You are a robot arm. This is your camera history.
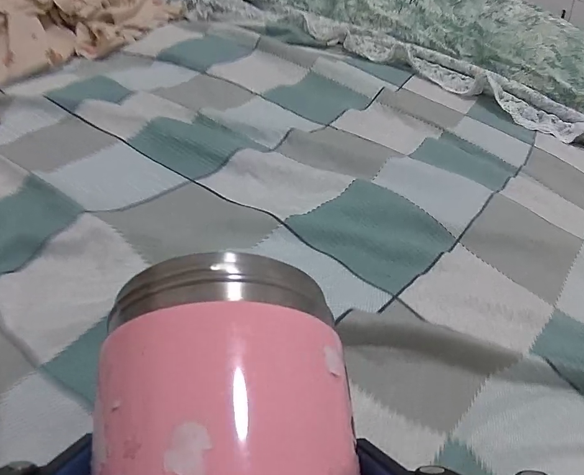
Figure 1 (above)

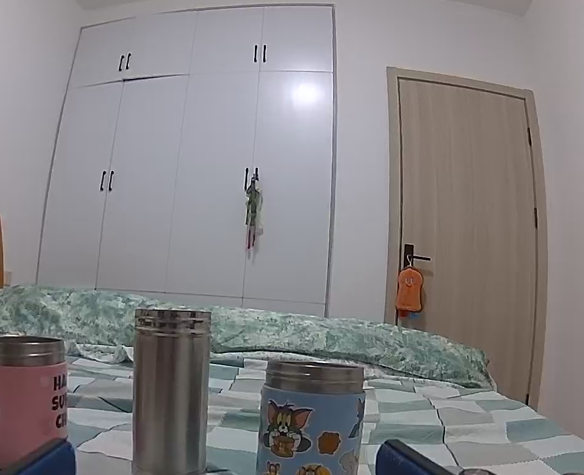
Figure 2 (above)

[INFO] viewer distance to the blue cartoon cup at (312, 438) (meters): 0.31
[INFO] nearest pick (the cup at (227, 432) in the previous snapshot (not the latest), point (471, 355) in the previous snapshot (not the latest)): cup at (227, 432) in the previous snapshot (not the latest)
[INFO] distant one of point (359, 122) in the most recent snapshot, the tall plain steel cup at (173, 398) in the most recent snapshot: point (359, 122) in the most recent snapshot
